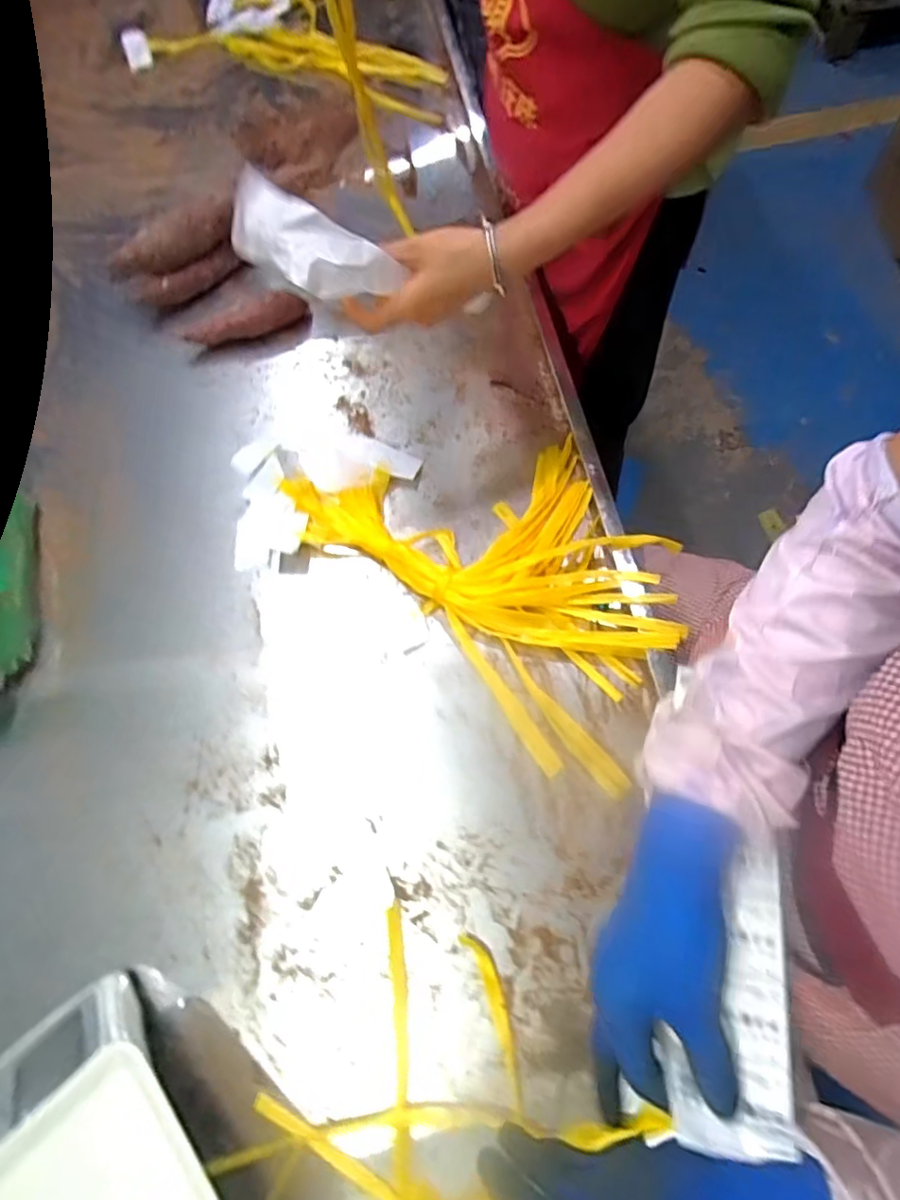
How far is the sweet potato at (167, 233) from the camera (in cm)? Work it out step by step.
Opposite edges: (112, 269), (232, 215)
True span: about 16.6 cm
Span in the image = sqrt((232 - 112)^2 + (269 - 215)^2) = 132 px
Focal length: about 600 px
Distance from the camera = focal length * true span / span in the image = 600 * 16.6 / 132 = 75.5 cm
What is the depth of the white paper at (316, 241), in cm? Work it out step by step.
Opposite edges: (237, 186), (400, 288)
True span: about 15.8 cm
Span in the image = sqrt((400 - 237)^2 + (288 - 186)^2) = 192 px
Distance from the camera = focal length * true span / span in the image = 600 * 15.8 / 192 = 49.4 cm
